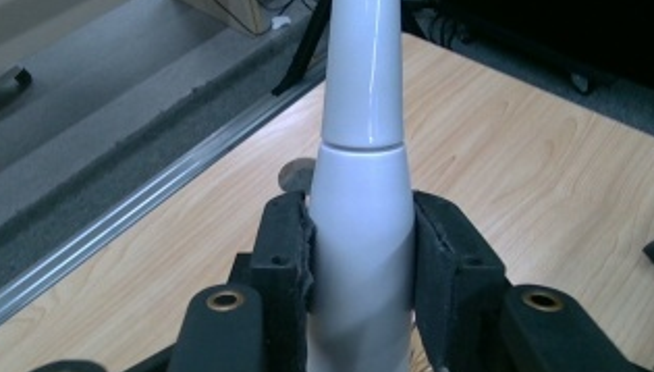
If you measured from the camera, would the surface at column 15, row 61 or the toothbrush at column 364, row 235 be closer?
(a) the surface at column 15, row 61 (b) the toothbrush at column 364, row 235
b
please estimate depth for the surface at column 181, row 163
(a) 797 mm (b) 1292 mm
b
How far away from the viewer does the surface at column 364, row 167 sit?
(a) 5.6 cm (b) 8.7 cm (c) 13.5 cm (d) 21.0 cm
b
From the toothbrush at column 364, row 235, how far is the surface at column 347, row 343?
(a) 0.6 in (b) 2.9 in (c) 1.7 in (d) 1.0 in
d
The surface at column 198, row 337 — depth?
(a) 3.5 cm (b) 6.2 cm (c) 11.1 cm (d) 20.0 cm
b
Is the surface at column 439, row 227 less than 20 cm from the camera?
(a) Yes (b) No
a
